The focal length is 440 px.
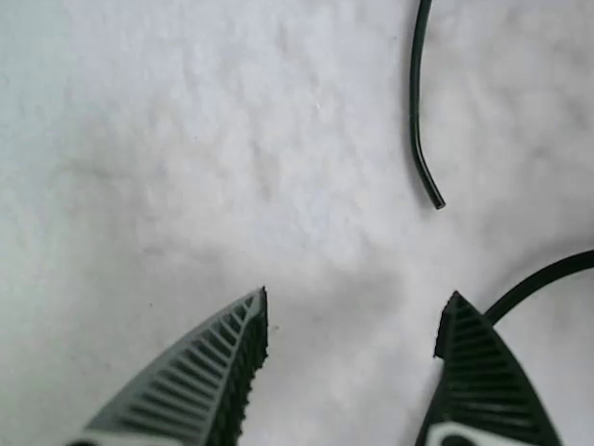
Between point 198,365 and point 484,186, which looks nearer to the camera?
point 198,365

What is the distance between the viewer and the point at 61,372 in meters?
0.154

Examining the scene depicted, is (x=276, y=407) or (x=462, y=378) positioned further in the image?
(x=276, y=407)

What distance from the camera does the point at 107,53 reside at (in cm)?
15.0

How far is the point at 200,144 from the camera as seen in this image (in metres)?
0.144

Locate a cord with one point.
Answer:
(415, 126)

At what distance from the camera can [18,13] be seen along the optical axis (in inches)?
6.17

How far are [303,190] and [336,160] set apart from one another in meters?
0.014

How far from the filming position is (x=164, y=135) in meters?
0.146

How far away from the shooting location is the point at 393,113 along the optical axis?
13.3 centimetres

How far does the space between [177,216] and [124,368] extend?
0.181ft

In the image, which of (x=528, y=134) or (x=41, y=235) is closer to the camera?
(x=528, y=134)

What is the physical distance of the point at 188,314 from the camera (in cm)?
14.5

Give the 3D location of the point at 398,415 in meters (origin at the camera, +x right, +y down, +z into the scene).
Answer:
(0.030, 0.058, 0.134)

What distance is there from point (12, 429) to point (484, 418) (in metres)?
0.163

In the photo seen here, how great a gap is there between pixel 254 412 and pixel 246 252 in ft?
0.167

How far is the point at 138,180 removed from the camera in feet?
0.486

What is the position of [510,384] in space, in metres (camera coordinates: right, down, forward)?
(0.042, 0.032, 0.089)
